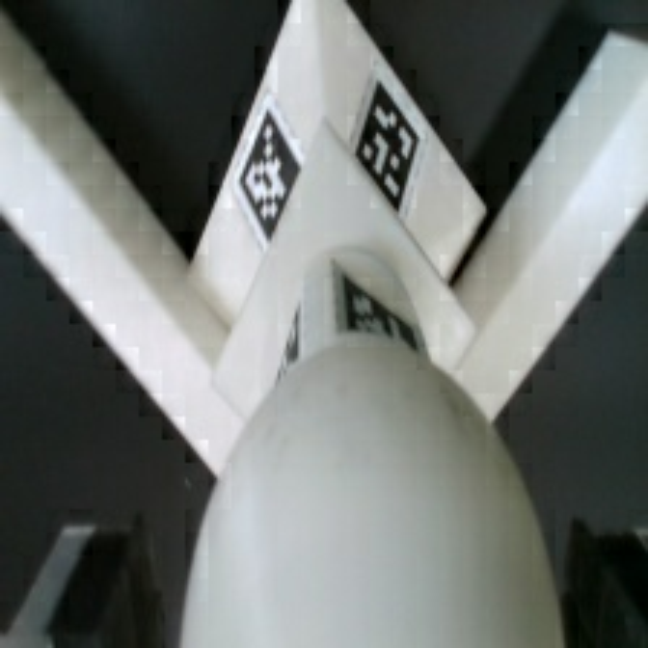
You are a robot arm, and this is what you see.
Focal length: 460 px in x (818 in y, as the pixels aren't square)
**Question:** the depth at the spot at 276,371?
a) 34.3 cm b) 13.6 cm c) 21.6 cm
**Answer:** b

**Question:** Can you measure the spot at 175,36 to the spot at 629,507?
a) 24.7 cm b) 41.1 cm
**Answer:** a

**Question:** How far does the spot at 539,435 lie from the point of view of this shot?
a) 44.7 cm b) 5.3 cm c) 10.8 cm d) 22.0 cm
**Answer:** d

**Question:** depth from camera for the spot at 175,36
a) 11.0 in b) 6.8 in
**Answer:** b

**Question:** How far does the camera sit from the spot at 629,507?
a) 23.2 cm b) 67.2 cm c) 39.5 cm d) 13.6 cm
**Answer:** a

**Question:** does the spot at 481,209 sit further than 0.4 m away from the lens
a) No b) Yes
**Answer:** a

